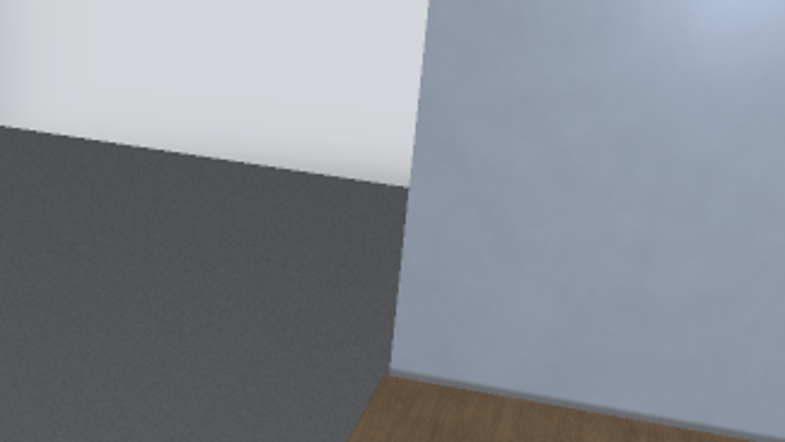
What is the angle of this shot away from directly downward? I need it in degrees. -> 74 degrees
